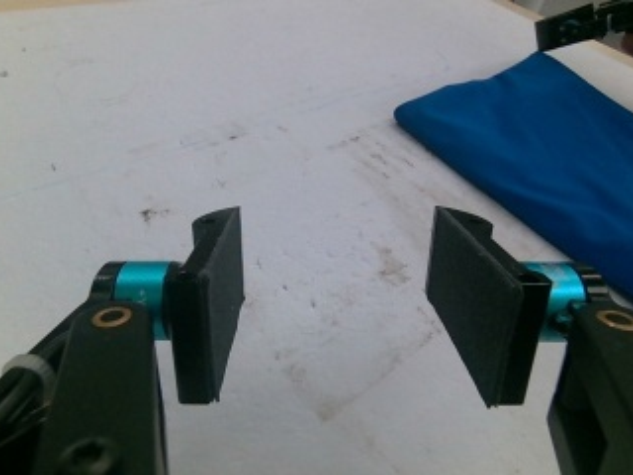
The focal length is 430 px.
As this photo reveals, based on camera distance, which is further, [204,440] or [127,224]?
[127,224]

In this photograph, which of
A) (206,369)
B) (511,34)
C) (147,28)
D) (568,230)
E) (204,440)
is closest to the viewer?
(206,369)

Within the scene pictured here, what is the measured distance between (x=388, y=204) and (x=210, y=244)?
0.157 m

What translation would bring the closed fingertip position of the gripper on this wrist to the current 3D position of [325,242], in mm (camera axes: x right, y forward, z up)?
(-1, 92, 5)

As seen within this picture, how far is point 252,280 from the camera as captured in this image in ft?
0.604

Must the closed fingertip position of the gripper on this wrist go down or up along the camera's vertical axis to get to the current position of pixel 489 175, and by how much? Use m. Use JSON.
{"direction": "up", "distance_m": 0.044}

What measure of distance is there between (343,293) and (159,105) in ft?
0.548

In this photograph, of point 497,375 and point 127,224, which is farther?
point 127,224

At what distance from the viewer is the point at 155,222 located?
196mm

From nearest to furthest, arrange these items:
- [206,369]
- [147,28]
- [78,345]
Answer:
1. [78,345]
2. [206,369]
3. [147,28]

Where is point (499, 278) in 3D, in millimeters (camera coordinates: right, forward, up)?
(34, 82, -8)

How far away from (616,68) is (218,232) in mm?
496

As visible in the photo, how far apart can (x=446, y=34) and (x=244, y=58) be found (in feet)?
0.707

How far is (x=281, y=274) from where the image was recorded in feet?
0.620

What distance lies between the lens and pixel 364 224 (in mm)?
219

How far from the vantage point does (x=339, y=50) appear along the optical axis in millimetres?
355

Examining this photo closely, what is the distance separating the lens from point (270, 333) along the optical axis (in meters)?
0.169

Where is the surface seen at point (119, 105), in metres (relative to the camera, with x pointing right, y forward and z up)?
(-0.118, 0.252, 0.079)

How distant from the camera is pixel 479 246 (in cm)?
9.1

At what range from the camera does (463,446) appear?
0.153m

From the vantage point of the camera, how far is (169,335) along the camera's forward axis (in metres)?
0.081

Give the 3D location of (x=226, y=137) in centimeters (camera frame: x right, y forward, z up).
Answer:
(-5.3, 24.9, 5.8)

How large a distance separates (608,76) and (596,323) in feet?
1.481

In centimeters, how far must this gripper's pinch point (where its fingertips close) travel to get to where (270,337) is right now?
6.6

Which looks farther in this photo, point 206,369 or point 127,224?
point 127,224

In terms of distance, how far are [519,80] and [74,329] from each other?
1.195 feet

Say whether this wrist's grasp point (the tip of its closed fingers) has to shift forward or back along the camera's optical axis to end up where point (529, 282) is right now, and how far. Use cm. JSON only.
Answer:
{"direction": "back", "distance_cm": 3.5}
